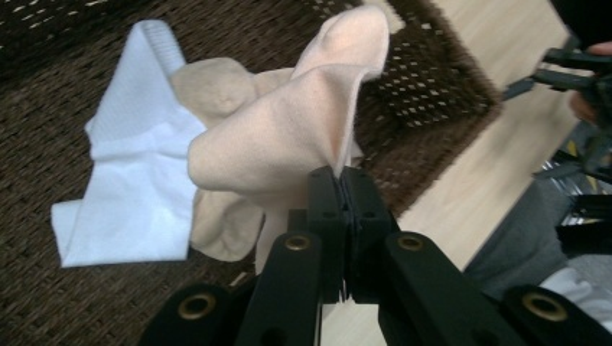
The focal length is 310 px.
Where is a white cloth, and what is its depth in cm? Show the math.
Pixel: (129, 224)
Edge pixels: (114, 263), (149, 20)
Span in pixels = sqrt((149 - 114)**2 + (263 - 20)**2) = 246 px
Real span ~ 18.4 cm
Depth = focal length * real span / span in pixels = 310 * 18.4 / 246 = 23.2 cm
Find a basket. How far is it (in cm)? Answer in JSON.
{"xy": [427, 107], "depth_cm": 27.6}
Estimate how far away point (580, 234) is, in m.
0.538
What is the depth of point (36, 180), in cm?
22.9
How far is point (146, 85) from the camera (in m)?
0.225
